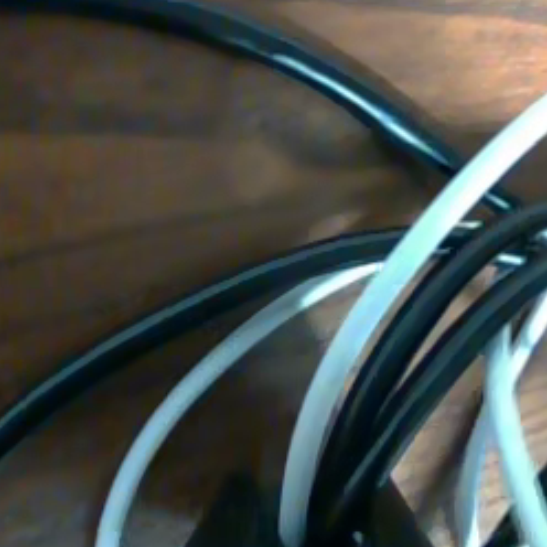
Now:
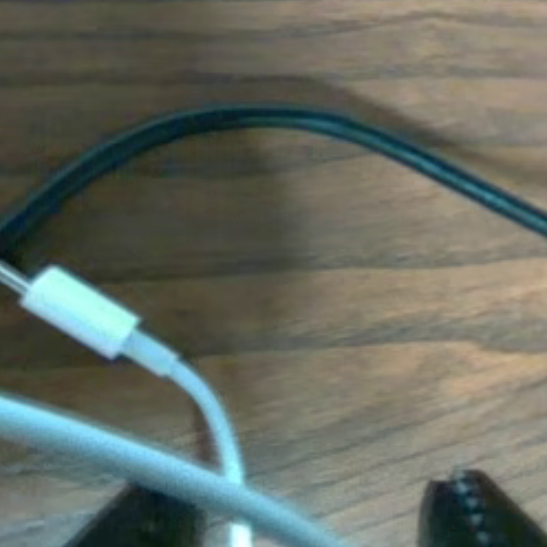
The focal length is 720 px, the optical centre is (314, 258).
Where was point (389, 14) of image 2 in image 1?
out of view
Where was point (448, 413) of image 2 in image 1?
out of view
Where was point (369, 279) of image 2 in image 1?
out of view
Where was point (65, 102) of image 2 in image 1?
out of view
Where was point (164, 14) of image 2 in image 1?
out of view
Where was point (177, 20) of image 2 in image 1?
out of view
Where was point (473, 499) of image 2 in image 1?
on the gripper
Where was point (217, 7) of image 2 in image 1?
out of view
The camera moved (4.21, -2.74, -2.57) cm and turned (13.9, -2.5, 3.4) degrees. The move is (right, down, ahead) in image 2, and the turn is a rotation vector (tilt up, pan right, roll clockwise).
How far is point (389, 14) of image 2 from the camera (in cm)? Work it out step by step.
Match in image 1: out of view, so can't triangulate
Estimated depth ≈ 14.6 cm
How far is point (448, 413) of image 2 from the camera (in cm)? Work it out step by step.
Match in image 1: out of view, so can't triangulate
Estimated depth ≈ 14.8 cm
